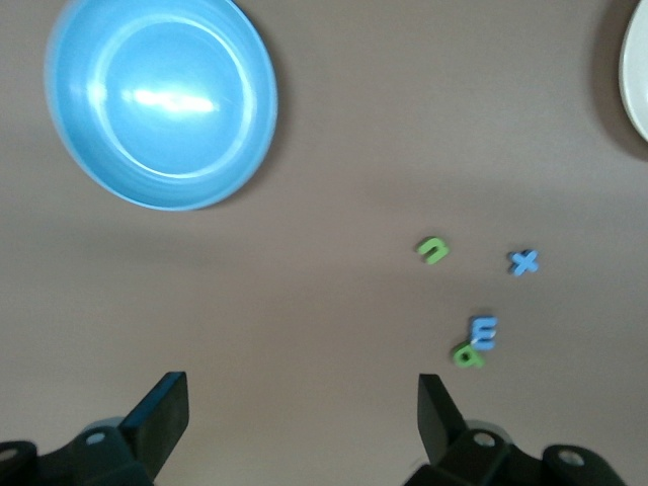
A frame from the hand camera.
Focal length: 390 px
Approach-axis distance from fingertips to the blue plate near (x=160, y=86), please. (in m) Approx. 0.209 meters
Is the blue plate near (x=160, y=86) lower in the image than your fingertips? No
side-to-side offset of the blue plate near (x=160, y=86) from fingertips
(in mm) 142 millimeters to the left
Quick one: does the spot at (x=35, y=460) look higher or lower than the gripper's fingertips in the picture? Lower
